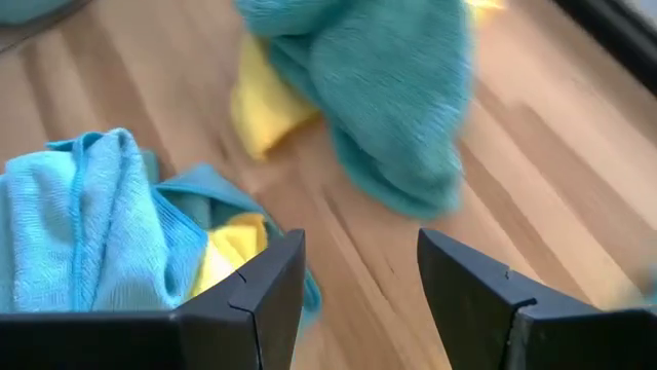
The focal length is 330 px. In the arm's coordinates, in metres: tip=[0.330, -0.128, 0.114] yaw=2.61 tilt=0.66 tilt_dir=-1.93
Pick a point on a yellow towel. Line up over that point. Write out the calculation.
Yellow towel: at (238, 241)
Spot straight below the gripper: (376, 264)
Error right in the picture ≈ -0.084 m
Error up in the picture ≈ 0.012 m
Picture right, in the arm's axes = (cos(yaw), sin(yaw)) = (cos(2.61), sin(2.61)) = (-0.862, 0.507)
Picture up, in the arm's axes = (-sin(yaw), cos(yaw)) = (-0.507, -0.862)
Move = error right · picture right + error up · picture up = -0.084 · (-0.862, 0.507) + 0.012 · (-0.507, -0.862) = (0.066, -0.053) m
Goal = tip + move = (0.330, -0.128) + (0.066, -0.053) = (0.396, -0.181) m
Distance to move = √(0.066² + (-0.053)²) = 0.085 m
Already lined up (within 0.02 m)? 0.085 ≥ 0.02, so no
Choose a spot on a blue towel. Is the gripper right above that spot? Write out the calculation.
Blue towel: at (104, 236)
Spot straight below the gripper: (376, 264)
Error right in the picture ≈ -0.152 m
Error up in the picture ≈ 0.012 m
Picture right, in the arm's axes = (cos(yaw), sin(yaw)) = (cos(2.61), sin(2.61)) = (-0.862, 0.507)
Picture up, in the arm's axes = (-sin(yaw), cos(yaw)) = (-0.507, -0.862)
Move = error right · picture right + error up · picture up = -0.152 · (-0.862, 0.507) + 0.012 · (-0.507, -0.862) = (0.125, -0.087) m
Goal = tip + move = (0.330, -0.128) + (0.125, -0.087) = (0.455, -0.215) m
Distance to move = √(0.125² + (-0.087)²) = 0.152 m
Lined up (within 0.02 m)? 0.152 ≥ 0.02, so no
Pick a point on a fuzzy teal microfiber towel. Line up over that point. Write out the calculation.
Fuzzy teal microfiber towel: at (373, 57)
Spot straight below the gripper: (376, 264)
Error right in the picture ≈ 0.004 m
Error up in the picture ≈ 0.122 m
Picture right, in the arm's axes = (cos(yaw), sin(yaw)) = (cos(2.61), sin(2.61)) = (-0.862, 0.507)
Picture up, in the arm's axes = (-sin(yaw), cos(yaw)) = (-0.507, -0.862)
Move = error right · picture right + error up · picture up = 0.004 · (-0.862, 0.507) + 0.122 · (-0.507, -0.862) = (-0.065, -0.103) m
Goal = tip + move = (0.330, -0.128) + (-0.065, -0.103) = (0.265, -0.231) m
Distance to move = √((-0.065)² + (-0.103)²) = 0.122 m
Already lined up (within 0.02 m)? 0.122 ≥ 0.02, so no
